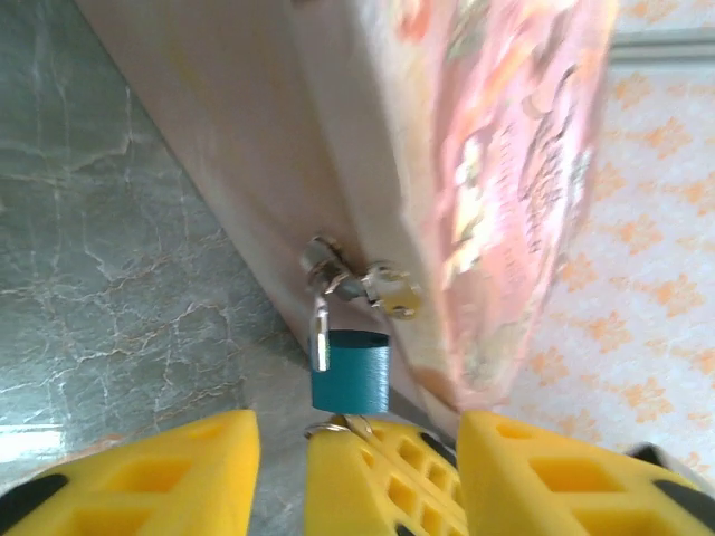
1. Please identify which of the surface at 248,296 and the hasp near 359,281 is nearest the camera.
The hasp near 359,281
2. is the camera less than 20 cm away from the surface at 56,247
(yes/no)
Yes
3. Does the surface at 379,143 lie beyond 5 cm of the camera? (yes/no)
Yes
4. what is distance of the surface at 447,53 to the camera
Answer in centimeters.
8.6 cm
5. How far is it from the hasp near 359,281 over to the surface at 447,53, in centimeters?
5.8 cm
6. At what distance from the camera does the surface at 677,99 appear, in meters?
0.616 m
